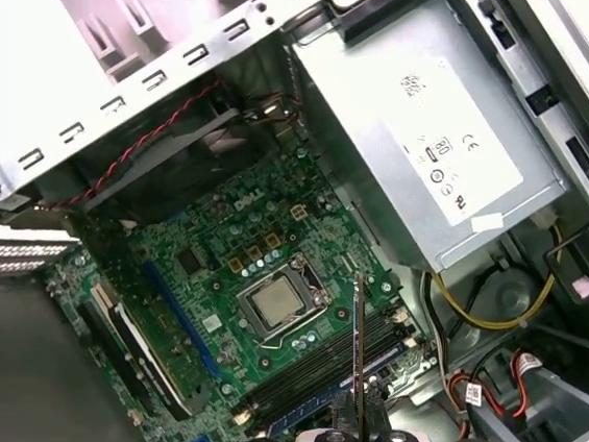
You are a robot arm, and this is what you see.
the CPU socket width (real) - 6.8 centimeters
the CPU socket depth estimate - 33.7 centimeters
